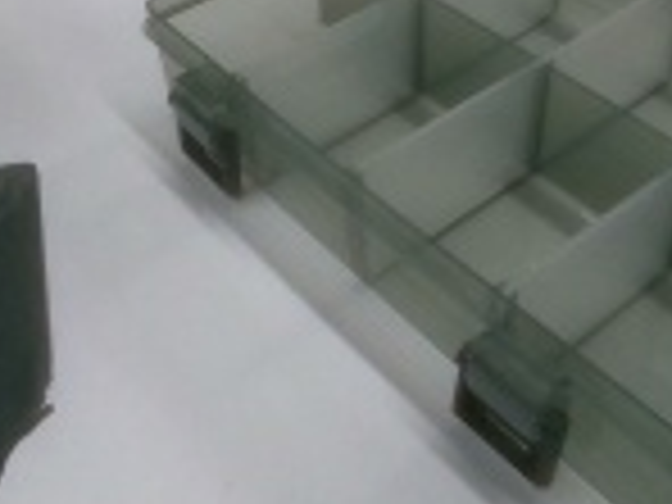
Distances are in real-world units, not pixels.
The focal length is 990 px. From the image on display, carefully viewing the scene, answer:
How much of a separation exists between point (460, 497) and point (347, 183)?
0.242ft

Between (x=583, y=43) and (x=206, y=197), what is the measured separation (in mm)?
114

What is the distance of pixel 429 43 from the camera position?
29.1 centimetres

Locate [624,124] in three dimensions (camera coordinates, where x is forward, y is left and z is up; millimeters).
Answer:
(244, -71, 32)

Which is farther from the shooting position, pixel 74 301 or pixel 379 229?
pixel 74 301

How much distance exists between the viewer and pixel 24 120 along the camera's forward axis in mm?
312

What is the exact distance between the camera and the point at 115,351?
25.1cm

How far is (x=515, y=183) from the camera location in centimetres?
28.1

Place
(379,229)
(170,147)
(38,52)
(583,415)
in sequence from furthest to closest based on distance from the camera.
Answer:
(38,52) > (170,147) > (379,229) > (583,415)

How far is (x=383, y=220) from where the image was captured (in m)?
0.225

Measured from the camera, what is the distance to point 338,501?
222 mm

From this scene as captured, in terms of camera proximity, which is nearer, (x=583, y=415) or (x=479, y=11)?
(x=583, y=415)

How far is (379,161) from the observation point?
0.233m

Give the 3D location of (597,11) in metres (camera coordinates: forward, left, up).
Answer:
(0.325, -0.087, 0.080)

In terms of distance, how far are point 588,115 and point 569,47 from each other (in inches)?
0.79

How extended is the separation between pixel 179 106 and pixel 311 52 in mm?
40

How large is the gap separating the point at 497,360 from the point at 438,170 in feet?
0.207

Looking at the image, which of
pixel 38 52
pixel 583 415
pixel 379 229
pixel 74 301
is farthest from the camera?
pixel 38 52

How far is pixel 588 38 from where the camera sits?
26.2 centimetres

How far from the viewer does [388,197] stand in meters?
0.245

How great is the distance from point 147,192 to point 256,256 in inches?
1.66

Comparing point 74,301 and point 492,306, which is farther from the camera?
point 74,301

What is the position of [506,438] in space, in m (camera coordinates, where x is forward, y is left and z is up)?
(0.224, -0.037, -0.040)
